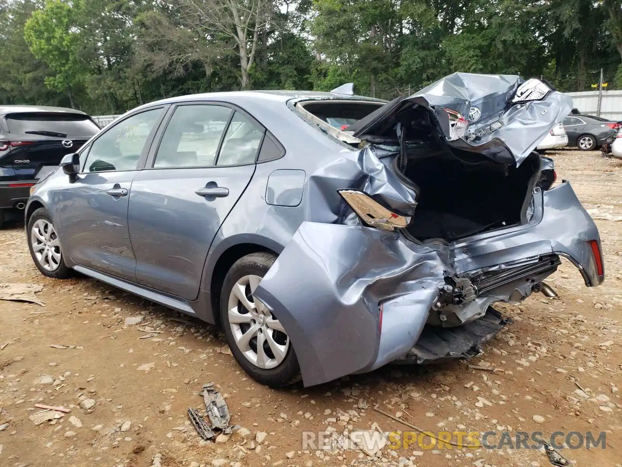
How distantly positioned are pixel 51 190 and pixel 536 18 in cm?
2755

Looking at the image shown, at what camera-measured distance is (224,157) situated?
289 centimetres

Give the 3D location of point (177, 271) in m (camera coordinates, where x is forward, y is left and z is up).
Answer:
(3.06, 0.87, -0.24)

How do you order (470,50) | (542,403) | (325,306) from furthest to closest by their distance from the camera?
(470,50)
(542,403)
(325,306)

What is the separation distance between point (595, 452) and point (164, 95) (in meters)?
39.6

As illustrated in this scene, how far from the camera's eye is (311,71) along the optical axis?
111 ft

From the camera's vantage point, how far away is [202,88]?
3581 centimetres

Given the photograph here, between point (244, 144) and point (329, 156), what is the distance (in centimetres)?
66

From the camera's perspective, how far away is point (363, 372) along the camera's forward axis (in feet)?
7.39

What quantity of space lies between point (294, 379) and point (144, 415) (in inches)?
32.0

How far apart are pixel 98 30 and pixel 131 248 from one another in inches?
1745

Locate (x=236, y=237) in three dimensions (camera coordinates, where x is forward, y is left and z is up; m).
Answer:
(2.62, 0.41, -0.02)

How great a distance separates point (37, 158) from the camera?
6.48 metres

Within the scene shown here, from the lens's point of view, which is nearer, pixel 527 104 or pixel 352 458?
pixel 352 458

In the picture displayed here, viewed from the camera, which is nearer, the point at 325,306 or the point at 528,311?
the point at 325,306

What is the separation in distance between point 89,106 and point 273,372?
55.7 metres

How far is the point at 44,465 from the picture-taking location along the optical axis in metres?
2.14

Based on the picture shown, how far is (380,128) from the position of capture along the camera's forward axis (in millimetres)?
2473

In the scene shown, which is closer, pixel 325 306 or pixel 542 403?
pixel 325 306

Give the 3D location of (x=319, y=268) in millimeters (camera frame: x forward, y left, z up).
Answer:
(2152, -40, -159)

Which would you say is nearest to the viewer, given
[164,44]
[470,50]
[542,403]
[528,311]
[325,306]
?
[325,306]

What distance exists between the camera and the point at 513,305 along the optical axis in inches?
149

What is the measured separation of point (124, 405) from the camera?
101 inches
